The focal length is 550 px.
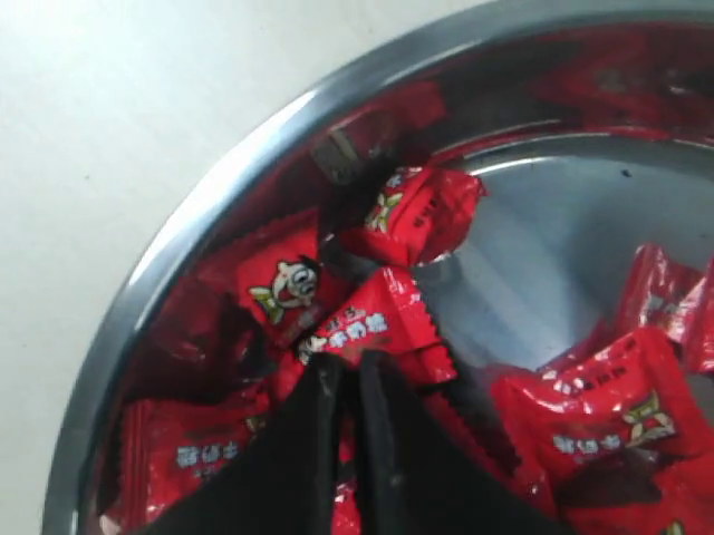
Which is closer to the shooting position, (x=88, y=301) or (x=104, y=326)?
(x=104, y=326)

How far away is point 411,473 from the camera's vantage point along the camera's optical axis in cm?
7.4

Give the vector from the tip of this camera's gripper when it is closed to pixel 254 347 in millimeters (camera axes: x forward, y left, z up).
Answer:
(15, 24, 7)

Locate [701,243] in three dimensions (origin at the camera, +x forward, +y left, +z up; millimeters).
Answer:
(133, -83, 0)

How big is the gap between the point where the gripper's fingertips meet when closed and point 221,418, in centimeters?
3.0

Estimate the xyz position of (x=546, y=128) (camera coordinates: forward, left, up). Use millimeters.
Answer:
(132, -45, 28)

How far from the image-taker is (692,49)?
0.352 feet

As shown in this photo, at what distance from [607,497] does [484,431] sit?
29mm

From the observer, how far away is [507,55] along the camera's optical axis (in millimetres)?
107

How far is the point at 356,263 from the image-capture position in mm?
130

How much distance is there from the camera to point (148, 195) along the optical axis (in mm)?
148

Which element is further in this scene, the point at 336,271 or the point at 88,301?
the point at 88,301

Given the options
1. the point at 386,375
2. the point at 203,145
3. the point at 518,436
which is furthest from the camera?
the point at 203,145

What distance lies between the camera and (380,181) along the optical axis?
131 mm

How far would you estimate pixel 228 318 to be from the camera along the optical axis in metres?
0.123

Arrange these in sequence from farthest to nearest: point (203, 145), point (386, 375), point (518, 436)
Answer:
point (203, 145) > point (518, 436) > point (386, 375)

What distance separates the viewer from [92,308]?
14.9cm

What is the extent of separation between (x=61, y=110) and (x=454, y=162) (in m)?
0.107

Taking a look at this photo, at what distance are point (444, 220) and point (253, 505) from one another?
77 mm

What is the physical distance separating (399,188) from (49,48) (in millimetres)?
106

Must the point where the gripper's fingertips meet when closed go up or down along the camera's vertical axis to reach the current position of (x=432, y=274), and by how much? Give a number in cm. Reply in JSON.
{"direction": "up", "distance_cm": 2.4}

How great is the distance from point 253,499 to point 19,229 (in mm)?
123

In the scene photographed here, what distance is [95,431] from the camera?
0.108m

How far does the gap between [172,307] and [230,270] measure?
0.013 meters

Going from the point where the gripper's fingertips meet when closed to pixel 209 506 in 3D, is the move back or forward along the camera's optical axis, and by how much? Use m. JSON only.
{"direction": "back", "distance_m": 0.057}

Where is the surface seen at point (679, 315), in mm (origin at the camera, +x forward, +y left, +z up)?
(122, -71, -16)

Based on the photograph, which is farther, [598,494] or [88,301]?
[88,301]
